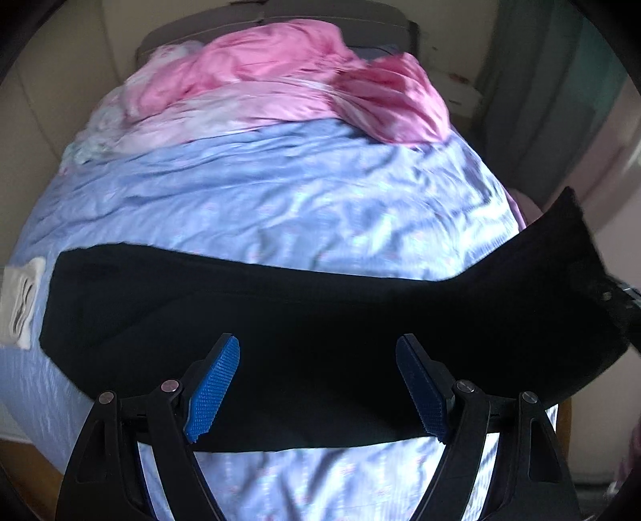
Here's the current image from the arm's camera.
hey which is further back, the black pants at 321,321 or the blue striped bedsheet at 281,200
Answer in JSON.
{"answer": "blue striped bedsheet"}

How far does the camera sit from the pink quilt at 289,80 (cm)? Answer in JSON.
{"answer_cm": 48}

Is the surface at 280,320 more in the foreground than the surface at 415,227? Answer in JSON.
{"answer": true}

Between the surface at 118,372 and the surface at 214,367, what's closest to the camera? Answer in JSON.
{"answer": "surface at 214,367"}

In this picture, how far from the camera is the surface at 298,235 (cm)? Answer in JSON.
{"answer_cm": 37}

